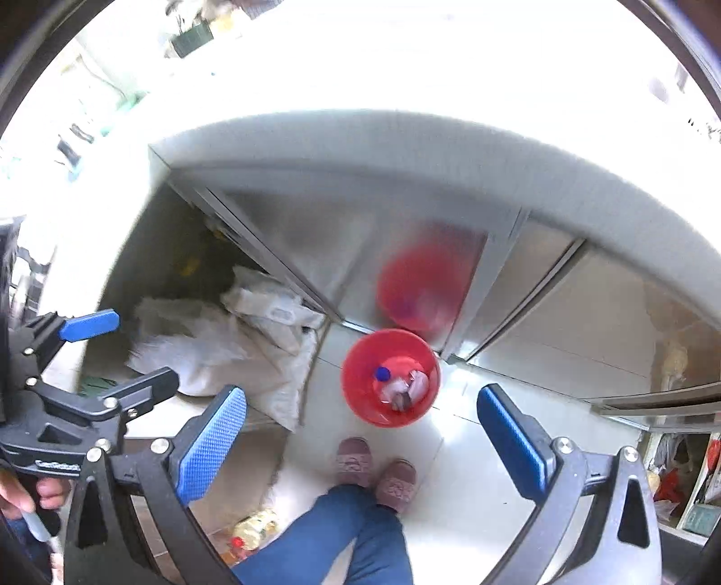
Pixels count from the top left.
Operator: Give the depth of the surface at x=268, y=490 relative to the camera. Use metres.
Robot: around 0.795 m
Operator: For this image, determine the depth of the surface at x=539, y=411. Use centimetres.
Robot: around 69.5 cm
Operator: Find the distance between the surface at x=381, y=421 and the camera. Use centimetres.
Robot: around 62.0 cm
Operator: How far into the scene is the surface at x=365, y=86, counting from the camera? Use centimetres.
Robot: around 11.8 cm
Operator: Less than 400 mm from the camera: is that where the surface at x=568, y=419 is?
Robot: no
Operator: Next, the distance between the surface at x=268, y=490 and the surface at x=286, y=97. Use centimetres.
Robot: around 108.7 cm
